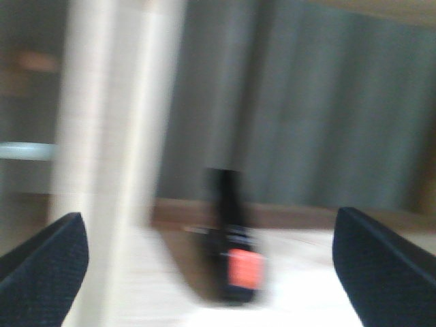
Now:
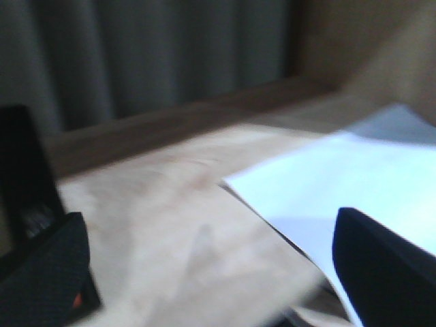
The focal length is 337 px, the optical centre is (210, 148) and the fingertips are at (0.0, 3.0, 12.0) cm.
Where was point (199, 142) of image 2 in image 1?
[321, 234]
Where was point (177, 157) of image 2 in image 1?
[303, 238]
